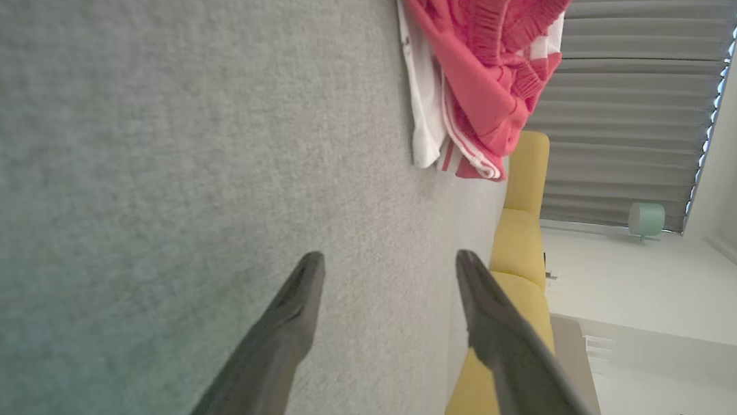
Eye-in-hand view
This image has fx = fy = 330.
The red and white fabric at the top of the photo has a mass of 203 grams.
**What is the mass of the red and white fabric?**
The red and white fabric has a mass of 203 grams.

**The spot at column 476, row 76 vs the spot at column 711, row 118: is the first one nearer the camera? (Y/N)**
Y

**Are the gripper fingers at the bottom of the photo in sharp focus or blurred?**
Blurred

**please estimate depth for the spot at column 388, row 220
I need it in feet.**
0.6 ft

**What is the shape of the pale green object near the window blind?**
The pale green object is roughly cylindrical.

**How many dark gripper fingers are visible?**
Two

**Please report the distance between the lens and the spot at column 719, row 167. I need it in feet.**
9.1 ft

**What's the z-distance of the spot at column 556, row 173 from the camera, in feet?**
11.0 ft

